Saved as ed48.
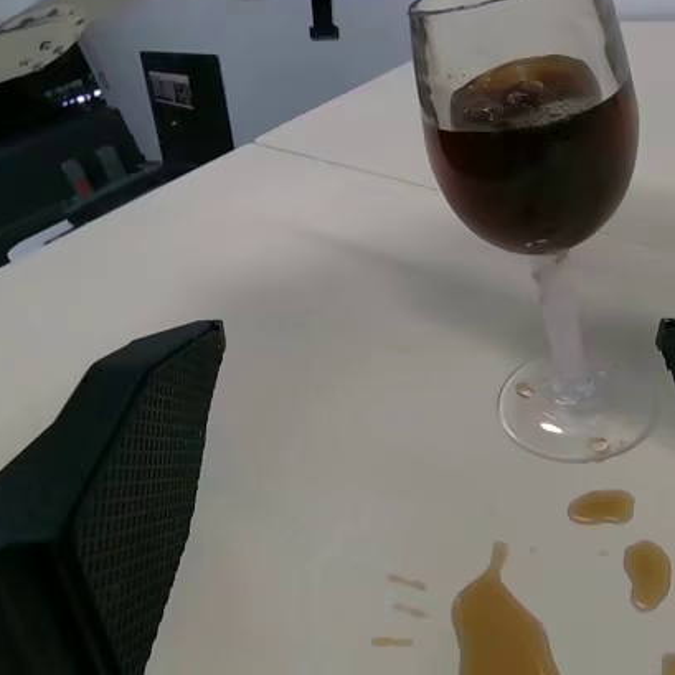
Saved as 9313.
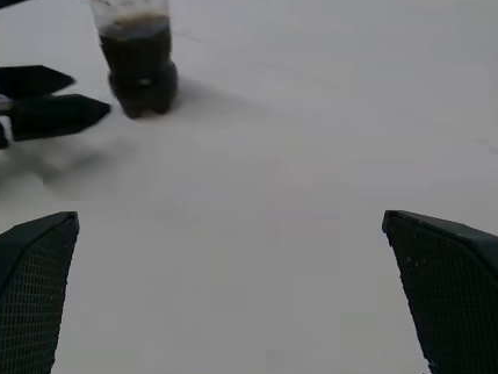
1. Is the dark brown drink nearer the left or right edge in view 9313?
Left.
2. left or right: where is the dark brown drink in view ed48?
Right.
